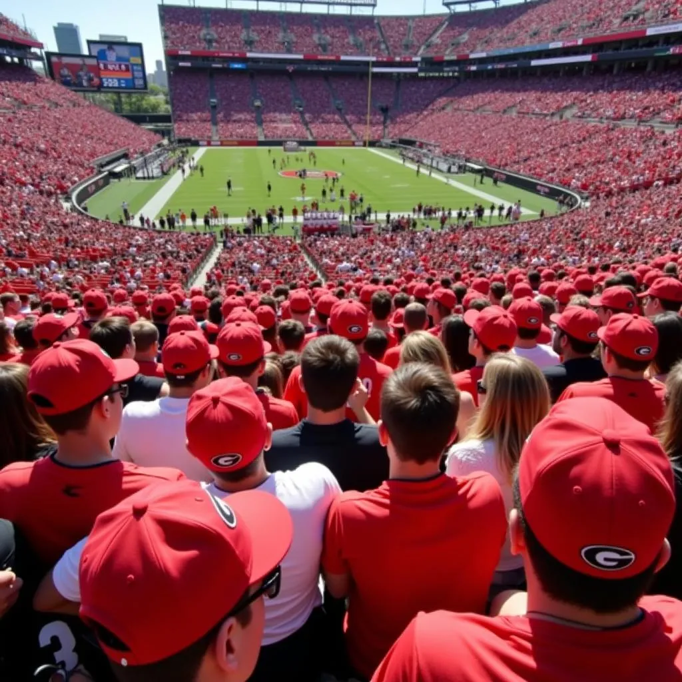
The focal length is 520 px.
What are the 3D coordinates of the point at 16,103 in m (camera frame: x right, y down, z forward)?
(-31.48, -23.02, 50.50)

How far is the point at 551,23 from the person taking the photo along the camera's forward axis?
6819cm

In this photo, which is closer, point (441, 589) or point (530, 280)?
point (441, 589)

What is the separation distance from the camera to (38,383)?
291cm

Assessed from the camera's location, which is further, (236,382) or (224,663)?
(236,382)

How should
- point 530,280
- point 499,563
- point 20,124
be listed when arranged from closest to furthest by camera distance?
point 499,563
point 530,280
point 20,124

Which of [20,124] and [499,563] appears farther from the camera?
[20,124]

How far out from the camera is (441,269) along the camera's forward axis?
22.2 meters

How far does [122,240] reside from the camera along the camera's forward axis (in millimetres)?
27891

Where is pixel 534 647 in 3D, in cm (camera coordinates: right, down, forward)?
(55, 88, 149)

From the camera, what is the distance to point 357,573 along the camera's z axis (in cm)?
249

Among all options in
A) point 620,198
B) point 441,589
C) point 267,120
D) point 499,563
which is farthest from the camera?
point 267,120

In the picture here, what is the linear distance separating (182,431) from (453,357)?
3.28m

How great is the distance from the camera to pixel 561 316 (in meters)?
5.54

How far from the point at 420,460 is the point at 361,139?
3002 inches

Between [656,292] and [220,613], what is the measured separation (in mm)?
7360

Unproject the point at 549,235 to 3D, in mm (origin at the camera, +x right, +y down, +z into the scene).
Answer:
(10679, -5399, 26641)

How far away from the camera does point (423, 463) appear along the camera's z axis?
261 centimetres

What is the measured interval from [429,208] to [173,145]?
137 ft

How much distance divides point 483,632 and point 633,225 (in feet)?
89.9

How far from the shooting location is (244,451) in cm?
268

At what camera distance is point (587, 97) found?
5409 centimetres

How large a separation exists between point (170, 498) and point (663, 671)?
153 cm
